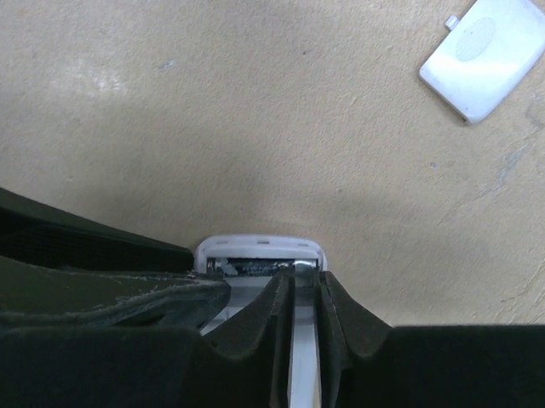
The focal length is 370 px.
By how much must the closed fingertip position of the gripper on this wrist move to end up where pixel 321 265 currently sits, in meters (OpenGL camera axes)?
(0.008, 0.002, -0.011)

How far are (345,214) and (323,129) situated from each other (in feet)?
0.12

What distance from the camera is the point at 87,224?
0.11 metres

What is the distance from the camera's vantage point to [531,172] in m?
0.16

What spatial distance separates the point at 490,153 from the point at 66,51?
6.99 inches

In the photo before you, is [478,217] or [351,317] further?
[478,217]

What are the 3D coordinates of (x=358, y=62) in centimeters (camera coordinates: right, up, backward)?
(3.5, 5.7, -14.7)

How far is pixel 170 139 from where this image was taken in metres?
0.15

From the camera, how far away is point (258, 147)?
0.15 metres

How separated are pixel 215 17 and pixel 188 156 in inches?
2.17

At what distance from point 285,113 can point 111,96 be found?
0.225ft

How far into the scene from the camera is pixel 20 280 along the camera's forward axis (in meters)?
0.07

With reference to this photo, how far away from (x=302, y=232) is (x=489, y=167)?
0.290ft

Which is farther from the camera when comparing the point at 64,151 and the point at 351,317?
the point at 64,151

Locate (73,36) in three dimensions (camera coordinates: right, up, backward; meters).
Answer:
(-0.075, 0.063, -0.147)

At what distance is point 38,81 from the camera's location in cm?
15.1

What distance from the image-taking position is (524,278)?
0.549ft

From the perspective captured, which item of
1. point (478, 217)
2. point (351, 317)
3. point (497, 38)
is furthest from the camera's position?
point (478, 217)

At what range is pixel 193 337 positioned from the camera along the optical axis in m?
0.04

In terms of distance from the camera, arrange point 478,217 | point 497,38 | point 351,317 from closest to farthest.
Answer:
point 351,317
point 497,38
point 478,217

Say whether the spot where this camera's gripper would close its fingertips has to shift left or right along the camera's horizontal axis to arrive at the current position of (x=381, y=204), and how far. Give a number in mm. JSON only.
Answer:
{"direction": "right", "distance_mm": 35}

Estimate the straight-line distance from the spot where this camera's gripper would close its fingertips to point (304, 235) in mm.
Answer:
22

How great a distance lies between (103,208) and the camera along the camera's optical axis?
162mm

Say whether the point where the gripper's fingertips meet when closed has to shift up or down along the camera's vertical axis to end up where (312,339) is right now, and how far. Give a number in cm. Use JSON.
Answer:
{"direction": "down", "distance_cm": 3.3}

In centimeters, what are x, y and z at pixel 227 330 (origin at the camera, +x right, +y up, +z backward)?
(-1.0, -2.9, -8.4)

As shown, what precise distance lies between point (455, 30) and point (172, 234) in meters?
0.14

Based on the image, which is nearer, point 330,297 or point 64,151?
point 330,297
